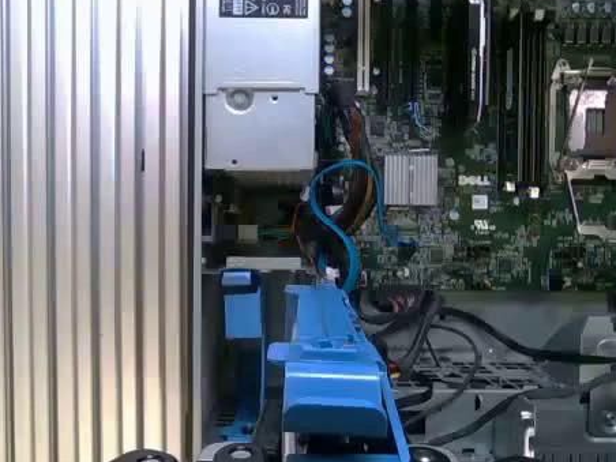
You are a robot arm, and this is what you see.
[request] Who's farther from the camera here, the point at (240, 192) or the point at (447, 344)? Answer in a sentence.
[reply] As for the point at (240, 192) and the point at (447, 344), the farther away is the point at (447, 344).
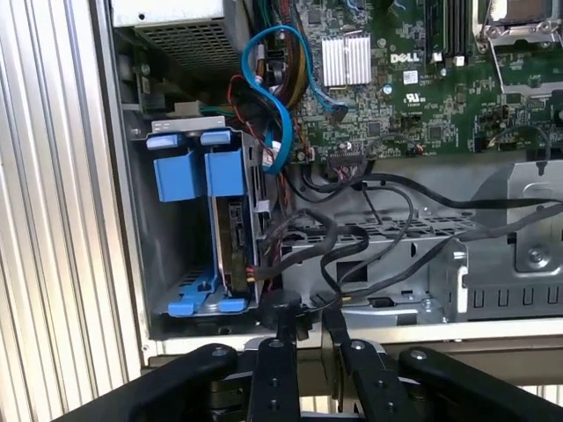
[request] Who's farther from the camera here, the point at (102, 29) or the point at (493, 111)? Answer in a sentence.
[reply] As for the point at (102, 29) and the point at (493, 111), the farther away is the point at (493, 111).
